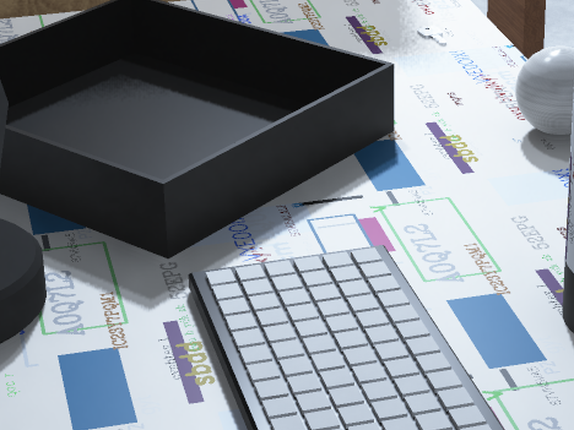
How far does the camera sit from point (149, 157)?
4.111 ft

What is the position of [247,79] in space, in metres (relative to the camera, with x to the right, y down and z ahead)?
(-0.032, -0.110, 1.366)

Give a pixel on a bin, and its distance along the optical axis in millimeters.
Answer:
(176, 115), 1320 millimeters

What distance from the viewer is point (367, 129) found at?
1.261m

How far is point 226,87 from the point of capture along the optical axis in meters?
1.368

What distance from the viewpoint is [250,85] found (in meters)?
1.366

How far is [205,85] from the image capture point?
4.505 feet

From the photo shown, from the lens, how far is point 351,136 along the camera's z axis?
49.11 inches

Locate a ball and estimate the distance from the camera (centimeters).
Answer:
[547, 90], 123.7 centimeters

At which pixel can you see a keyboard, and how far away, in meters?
[369,413], 0.920 meters

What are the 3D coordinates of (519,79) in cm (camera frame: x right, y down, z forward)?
(17.3, -10.2, 125.9)

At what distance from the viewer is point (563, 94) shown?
4.051ft

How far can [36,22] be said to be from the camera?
1521 millimetres

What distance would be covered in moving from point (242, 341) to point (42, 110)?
0.413 meters
